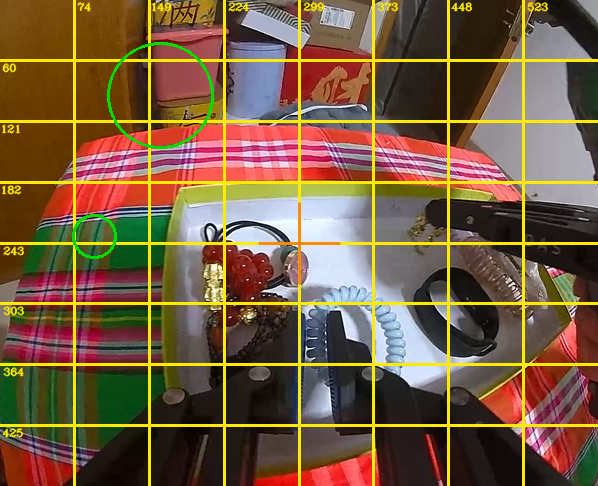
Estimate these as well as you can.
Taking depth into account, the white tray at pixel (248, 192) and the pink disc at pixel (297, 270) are 5.7 centimeters apart.
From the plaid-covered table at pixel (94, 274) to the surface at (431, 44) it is 200.0 centimeters.
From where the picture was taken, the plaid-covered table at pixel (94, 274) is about 14.2 centimeters away.
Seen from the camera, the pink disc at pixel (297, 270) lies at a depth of 15.8 centimeters.
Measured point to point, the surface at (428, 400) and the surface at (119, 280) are 16.9 centimeters apart.
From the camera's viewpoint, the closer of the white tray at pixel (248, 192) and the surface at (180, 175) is the white tray at pixel (248, 192).
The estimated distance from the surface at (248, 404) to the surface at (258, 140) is 24.3 centimeters.
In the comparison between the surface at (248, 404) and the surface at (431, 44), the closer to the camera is the surface at (248, 404).
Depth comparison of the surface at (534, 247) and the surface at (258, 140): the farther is the surface at (258, 140).
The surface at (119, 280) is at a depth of 14.5 centimeters.
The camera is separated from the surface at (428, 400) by 6.7 centimeters.
